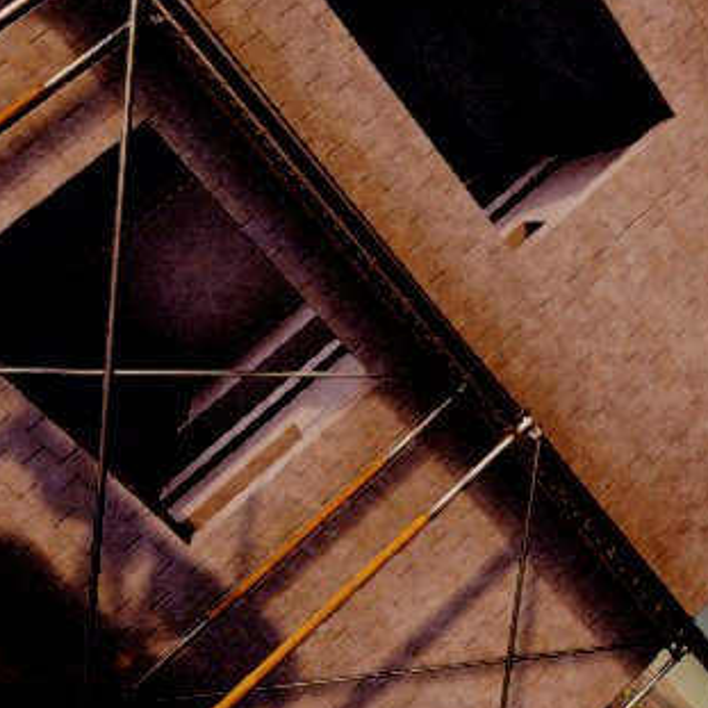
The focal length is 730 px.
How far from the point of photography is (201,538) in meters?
6.78

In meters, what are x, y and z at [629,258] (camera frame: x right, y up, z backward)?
(2.81, 0.97, -7.06)

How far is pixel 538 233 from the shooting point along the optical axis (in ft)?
23.1

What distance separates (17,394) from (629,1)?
256 inches

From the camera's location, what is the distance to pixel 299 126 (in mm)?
6414

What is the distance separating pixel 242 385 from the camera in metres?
14.5

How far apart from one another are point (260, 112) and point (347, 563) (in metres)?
4.12

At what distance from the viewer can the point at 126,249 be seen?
17865 mm

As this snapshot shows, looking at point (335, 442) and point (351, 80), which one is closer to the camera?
point (351, 80)

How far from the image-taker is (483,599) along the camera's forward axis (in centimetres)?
732

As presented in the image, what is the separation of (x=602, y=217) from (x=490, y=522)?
10.7 feet

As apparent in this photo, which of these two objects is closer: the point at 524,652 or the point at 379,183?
the point at 379,183

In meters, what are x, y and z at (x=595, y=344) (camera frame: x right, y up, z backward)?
(2.47, 0.09, -7.13)

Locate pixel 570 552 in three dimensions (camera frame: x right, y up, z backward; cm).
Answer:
(229, -209, -741)

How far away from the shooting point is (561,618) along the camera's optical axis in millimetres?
7496

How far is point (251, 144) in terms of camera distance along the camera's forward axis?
6378mm

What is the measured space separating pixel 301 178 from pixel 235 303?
45.5 feet

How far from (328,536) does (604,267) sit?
3758 millimetres

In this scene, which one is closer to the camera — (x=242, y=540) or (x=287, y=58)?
(x=287, y=58)

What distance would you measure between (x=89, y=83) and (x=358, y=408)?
345 centimetres

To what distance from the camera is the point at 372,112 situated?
6.49 m
